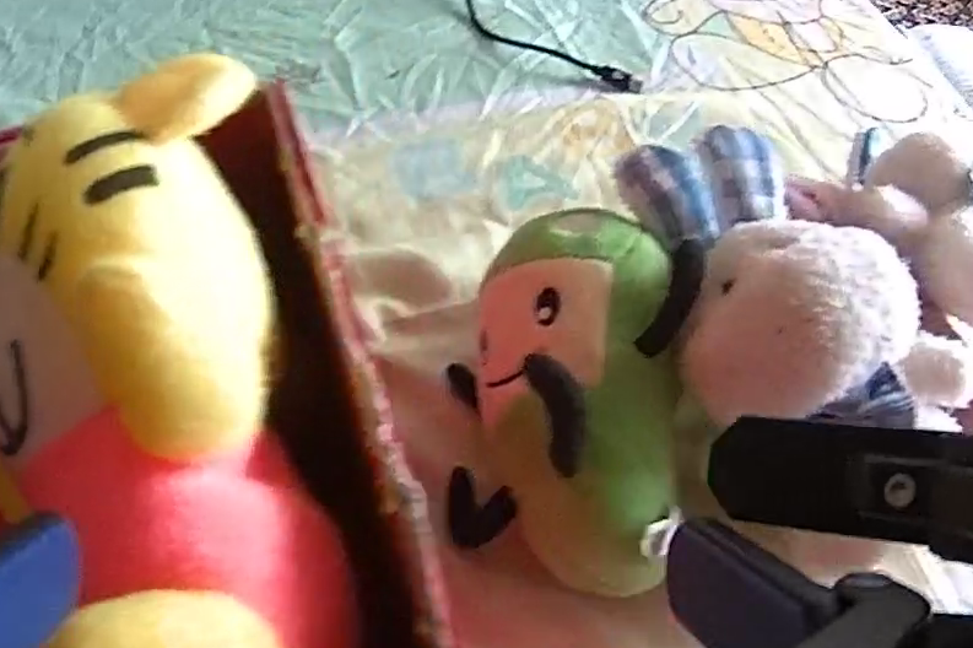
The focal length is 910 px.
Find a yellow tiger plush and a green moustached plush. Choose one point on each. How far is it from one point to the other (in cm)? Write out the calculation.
Yellow tiger plush: at (158, 366), depth ≈ 17.9 cm
Green moustached plush: at (574, 393), depth ≈ 24.8 cm
Gap in the image plane ≈ 9.9 cm
Depth gap = 24.8 − 17.9 = 6.9 cm
Distance = √(gap in the image plane² + depth gap²) = √(9.9² + 6.9²) = 12.1 cm
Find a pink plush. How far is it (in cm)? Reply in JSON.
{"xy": [968, 258], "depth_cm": 28.0}
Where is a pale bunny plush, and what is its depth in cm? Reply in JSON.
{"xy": [807, 318], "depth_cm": 24.2}
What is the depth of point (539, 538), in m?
0.28
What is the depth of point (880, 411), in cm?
24.8
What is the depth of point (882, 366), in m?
0.25
